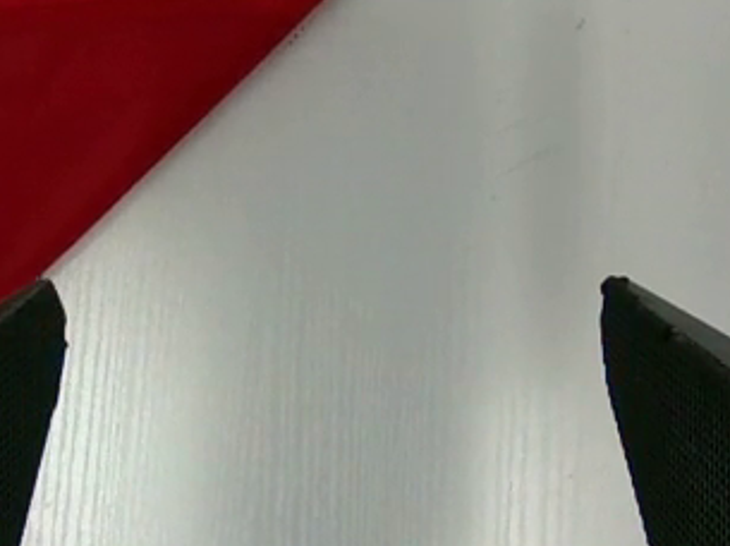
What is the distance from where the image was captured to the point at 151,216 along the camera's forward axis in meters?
0.35

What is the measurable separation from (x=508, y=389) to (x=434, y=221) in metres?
0.07

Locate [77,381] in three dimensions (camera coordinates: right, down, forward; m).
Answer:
(-0.106, 0.040, 0.350)

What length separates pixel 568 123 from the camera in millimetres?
338

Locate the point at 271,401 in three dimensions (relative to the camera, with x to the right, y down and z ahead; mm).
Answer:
(-34, 45, 346)

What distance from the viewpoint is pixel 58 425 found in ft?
1.15

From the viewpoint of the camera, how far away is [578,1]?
0.34 metres

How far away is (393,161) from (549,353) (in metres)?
0.09

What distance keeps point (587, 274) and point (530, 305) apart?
0.076ft

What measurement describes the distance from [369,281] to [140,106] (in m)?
0.11

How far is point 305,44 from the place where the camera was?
0.34 metres

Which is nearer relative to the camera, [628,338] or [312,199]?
[628,338]

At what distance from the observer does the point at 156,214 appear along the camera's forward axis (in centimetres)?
34.7

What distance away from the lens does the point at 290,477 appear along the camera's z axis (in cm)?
34.6

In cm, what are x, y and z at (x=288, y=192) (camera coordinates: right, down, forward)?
(-2.8, -3.0, 34.4)

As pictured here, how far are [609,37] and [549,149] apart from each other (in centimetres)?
4.7

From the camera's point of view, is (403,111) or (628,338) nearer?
(628,338)

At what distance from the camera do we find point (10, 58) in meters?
0.35

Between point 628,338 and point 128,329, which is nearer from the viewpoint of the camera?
point 628,338

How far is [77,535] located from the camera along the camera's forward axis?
351 mm

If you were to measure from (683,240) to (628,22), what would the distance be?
81mm
